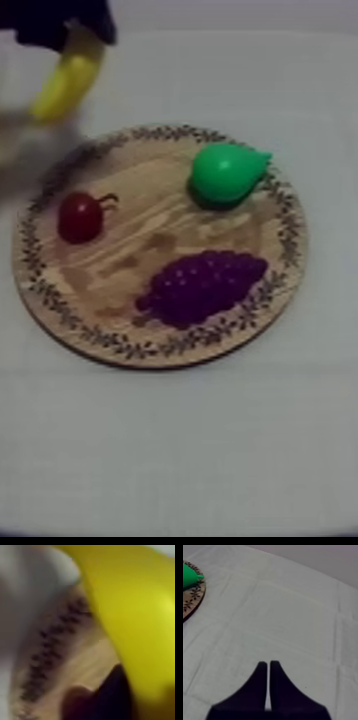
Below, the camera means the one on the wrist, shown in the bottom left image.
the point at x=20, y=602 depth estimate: 33 cm.
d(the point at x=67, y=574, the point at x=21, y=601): 5 cm.
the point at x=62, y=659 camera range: 33 cm.
